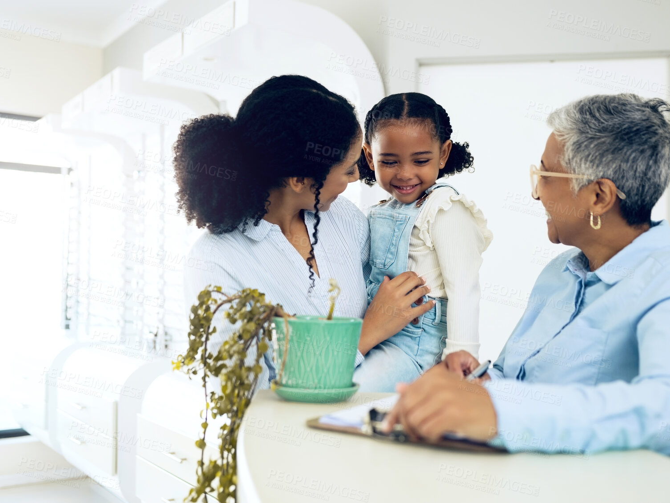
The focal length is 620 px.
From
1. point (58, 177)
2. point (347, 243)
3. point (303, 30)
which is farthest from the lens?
point (58, 177)

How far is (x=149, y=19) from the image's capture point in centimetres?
411

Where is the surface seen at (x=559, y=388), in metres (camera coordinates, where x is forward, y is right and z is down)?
(0.71, 0.26, 0.16)

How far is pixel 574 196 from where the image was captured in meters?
1.11

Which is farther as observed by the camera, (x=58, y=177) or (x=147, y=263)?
(x=58, y=177)

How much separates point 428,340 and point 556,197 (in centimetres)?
48

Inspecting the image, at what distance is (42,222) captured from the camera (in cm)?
471

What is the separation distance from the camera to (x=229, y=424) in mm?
942

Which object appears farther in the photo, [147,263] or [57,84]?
[57,84]

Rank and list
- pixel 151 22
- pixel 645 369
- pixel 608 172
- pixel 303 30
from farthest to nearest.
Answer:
pixel 151 22 > pixel 303 30 > pixel 608 172 > pixel 645 369

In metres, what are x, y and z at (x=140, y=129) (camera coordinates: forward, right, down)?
(3.48, -1.09, -0.68)

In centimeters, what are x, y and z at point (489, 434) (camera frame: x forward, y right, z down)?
(67, 17, 20)

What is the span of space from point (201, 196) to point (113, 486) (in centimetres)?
215

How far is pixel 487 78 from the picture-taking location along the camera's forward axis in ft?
7.52

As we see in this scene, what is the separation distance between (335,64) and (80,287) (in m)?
2.99

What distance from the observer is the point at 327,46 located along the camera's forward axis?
2.12 metres

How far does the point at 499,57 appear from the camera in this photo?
2.23m

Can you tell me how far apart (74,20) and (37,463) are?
10.3 ft

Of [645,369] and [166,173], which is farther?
[166,173]

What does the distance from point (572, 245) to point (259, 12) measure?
121 centimetres

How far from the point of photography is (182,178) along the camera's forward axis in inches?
55.0

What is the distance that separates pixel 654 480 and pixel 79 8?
15.1 feet

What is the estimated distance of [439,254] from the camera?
4.77ft
